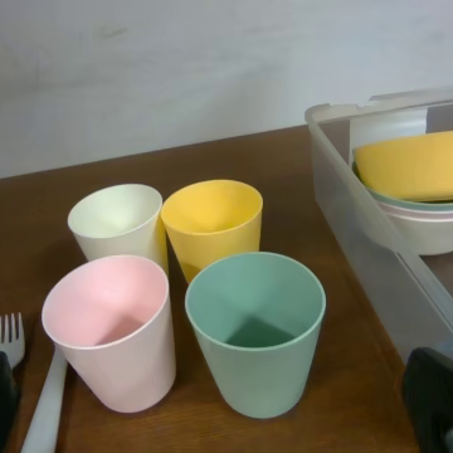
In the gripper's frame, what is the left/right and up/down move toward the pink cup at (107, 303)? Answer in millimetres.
In gripper coordinates, pointing the fingers straight at the pink cup at (107, 303) calls for a shift of 73 millimetres to the left and 100 millimetres down.
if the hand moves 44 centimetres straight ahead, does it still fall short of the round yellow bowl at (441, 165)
No.
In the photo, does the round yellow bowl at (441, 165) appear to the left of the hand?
No.
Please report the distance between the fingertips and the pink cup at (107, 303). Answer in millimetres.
Looks like 202 millimetres.
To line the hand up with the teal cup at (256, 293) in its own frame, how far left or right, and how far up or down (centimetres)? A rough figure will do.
The gripper should go 3 centimetres to the right and 8 centimetres down.
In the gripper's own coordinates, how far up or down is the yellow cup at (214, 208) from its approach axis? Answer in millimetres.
The gripper should go 65 millimetres down.
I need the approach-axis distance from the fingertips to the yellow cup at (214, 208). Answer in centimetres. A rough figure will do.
I'd say 25 centimetres.
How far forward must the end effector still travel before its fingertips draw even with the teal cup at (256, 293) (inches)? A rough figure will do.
The teal cup at (256, 293): 6 inches.
